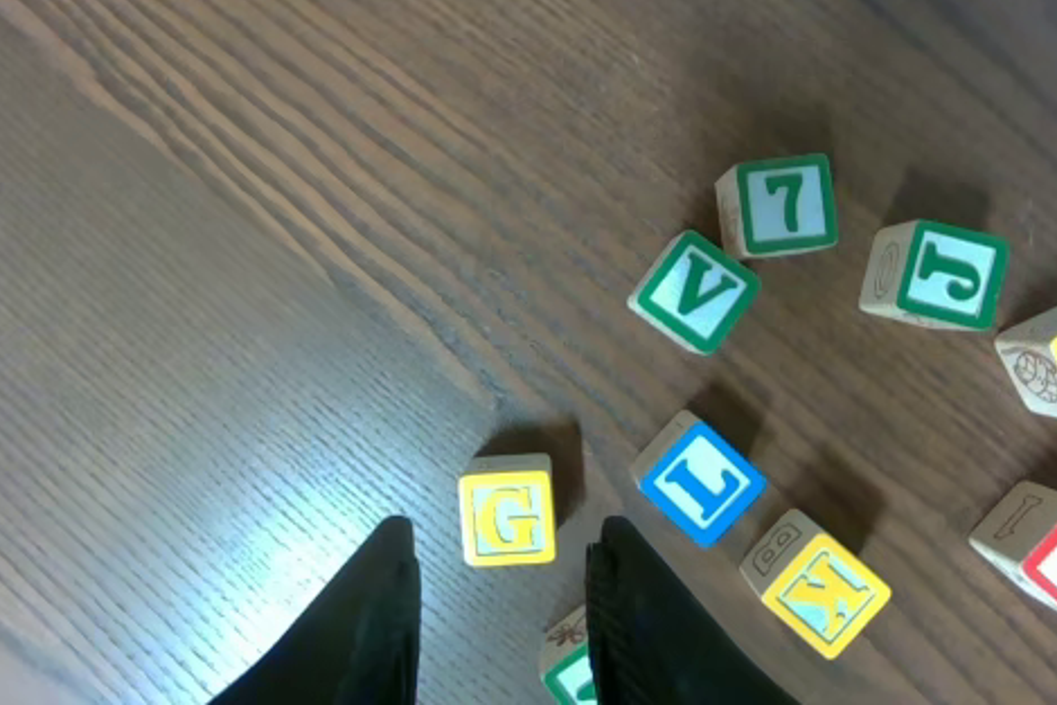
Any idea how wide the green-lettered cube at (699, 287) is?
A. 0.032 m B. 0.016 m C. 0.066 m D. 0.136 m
A
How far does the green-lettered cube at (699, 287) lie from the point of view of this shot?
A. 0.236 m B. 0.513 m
A
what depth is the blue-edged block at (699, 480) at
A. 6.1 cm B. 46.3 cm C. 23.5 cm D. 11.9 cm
C
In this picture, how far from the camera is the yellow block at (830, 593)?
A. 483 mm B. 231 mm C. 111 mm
B
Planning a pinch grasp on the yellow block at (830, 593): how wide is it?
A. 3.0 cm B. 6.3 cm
A
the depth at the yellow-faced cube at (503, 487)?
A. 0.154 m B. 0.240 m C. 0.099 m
B
